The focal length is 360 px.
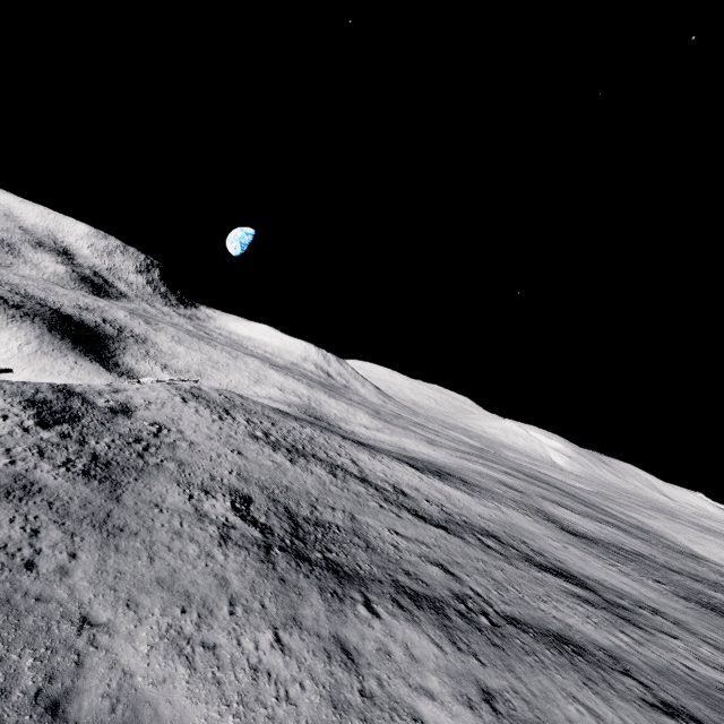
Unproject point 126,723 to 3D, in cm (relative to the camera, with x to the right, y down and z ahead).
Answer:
(-435, 666, 667)

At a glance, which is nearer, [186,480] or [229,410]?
[186,480]

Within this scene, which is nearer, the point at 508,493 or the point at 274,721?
the point at 274,721

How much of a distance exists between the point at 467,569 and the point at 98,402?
88.2ft

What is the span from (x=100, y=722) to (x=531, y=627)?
15.9 metres

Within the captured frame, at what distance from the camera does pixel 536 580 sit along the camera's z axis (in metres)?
22.2

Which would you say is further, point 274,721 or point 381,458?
point 381,458

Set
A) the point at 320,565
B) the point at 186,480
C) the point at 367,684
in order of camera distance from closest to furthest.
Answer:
the point at 367,684 < the point at 320,565 < the point at 186,480

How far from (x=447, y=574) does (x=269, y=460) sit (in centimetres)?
1494

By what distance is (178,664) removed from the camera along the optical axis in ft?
26.9

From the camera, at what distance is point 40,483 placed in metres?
14.0

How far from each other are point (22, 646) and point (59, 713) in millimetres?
1877

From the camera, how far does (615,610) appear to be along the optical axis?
21922 millimetres

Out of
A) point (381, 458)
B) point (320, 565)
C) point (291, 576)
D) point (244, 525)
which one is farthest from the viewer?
point (381, 458)

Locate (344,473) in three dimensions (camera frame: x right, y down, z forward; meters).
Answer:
(-1.55, 9.85, 32.00)

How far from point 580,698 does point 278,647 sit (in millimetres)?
10281

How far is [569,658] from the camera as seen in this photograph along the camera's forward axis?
14.1 meters

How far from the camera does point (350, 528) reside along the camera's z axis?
2023 centimetres

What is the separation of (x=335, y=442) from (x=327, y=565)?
95.2 ft

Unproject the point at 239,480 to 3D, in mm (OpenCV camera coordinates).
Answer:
(-7316, 7047, 21578)

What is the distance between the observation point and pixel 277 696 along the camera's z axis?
27.0ft

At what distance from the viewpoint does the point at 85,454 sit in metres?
17.7

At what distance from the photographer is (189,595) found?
10.5m
